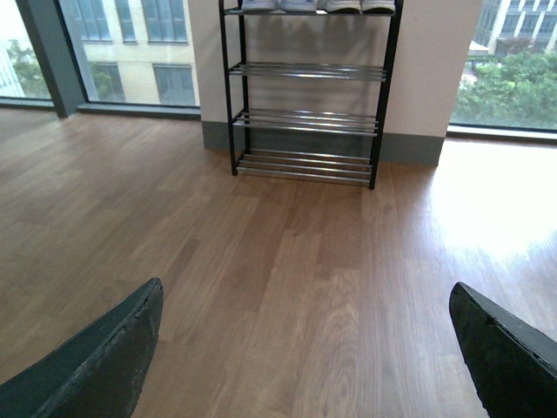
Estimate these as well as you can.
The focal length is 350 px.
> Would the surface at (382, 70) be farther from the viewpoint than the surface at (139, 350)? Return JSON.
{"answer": true}
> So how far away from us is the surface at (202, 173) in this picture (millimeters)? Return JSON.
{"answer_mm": 1287}
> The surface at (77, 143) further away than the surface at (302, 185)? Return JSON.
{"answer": true}
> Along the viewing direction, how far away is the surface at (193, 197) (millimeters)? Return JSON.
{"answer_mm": 1144}
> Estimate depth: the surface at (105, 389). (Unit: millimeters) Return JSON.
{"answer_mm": 71}
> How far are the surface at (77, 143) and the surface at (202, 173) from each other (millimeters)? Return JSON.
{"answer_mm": 670}
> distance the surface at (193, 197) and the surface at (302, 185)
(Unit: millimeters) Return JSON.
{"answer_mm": 373}
